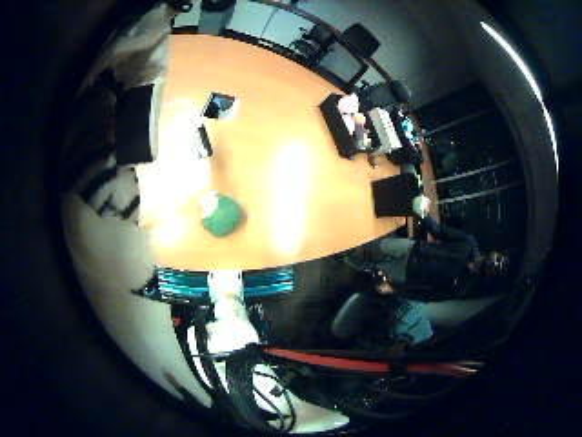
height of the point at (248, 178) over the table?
0.0 centimeters
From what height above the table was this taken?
54.5 centimeters
